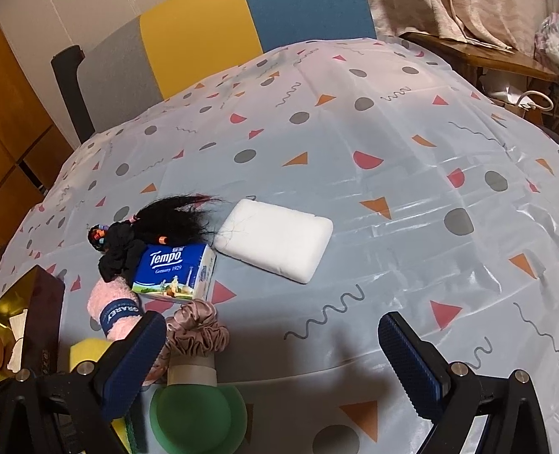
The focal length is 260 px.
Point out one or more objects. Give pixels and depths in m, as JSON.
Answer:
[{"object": "scrunchie", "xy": [198, 331], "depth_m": 0.161}, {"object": "yellow sponge", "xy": [89, 354], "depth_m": 0.148}]

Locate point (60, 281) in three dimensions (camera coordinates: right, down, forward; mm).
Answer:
(-315, 74, 266)

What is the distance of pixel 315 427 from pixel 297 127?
0.35 m

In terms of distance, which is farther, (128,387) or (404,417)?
(404,417)

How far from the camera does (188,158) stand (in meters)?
0.38

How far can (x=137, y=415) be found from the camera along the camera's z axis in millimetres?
151

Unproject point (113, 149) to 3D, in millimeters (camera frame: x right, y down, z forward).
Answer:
(-395, -191, 508)

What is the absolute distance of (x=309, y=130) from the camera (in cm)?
33.0

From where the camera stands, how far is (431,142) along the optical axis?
261mm

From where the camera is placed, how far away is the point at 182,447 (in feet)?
0.37

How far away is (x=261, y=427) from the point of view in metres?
0.14

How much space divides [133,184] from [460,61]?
0.86 meters

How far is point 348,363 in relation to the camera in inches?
6.13

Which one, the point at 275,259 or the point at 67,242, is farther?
the point at 67,242

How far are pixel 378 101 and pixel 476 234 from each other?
225 millimetres

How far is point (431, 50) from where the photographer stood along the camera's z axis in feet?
1.91

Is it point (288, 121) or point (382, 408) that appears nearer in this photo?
point (382, 408)

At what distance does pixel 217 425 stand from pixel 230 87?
0.67m
